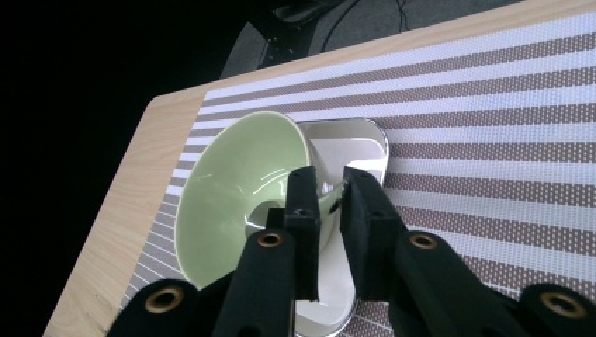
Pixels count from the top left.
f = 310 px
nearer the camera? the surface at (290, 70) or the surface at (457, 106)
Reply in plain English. Of the surface at (290, 70) and the surface at (457, 106), the one in front from the camera's view is the surface at (457, 106).
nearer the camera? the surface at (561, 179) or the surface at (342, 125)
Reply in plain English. Of the surface at (561, 179) and the surface at (342, 125), the one in front from the camera's view is the surface at (561, 179).
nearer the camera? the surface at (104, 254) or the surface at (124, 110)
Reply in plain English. Of the surface at (104, 254) and the surface at (124, 110), the one in front from the camera's view is the surface at (104, 254).
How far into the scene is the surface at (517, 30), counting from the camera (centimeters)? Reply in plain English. Along the camera's viewing axis, the surface at (517, 30) is 19.4 cm out.
